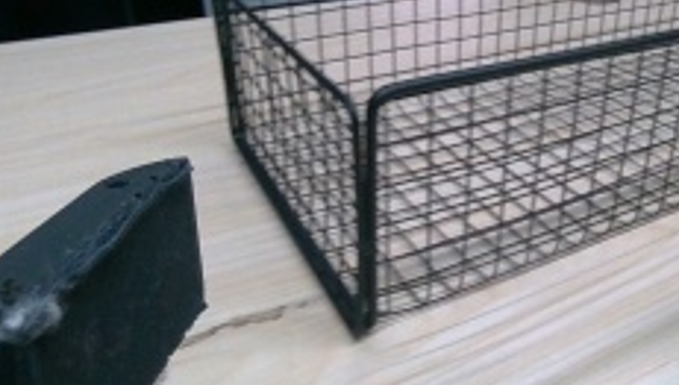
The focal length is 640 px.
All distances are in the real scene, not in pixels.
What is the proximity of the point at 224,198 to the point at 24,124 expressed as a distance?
13.9 centimetres

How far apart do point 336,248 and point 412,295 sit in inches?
1.25

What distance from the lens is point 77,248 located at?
6.9 cm

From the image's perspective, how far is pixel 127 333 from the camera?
76mm

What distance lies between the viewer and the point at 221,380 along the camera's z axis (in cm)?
19.2

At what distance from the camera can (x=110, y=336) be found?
0.237ft

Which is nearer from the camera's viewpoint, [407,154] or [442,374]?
[442,374]

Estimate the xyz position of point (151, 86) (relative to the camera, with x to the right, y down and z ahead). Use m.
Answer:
(-0.107, -0.062, 0.385)

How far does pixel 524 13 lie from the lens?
48.7 centimetres

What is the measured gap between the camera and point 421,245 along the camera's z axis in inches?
9.28

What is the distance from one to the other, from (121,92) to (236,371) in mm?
235

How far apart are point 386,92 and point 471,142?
13.9cm

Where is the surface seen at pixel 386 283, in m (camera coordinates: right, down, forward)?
(0.017, 0.031, 0.220)

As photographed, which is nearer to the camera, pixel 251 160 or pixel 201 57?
pixel 251 160

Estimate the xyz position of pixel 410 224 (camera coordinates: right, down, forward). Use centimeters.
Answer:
(2.8, 1.2, 24.7)

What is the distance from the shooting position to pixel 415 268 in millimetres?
226

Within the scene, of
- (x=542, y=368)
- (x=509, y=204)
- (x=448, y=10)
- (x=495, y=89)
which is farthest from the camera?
(x=448, y=10)

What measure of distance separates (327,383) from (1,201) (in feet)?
0.573

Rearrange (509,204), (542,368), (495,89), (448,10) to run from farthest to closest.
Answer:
(448,10), (495,89), (509,204), (542,368)

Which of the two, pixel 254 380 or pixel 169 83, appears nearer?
pixel 254 380

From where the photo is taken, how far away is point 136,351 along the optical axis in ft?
0.257

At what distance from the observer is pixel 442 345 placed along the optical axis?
7.66 inches

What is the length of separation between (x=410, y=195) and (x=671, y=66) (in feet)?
0.718
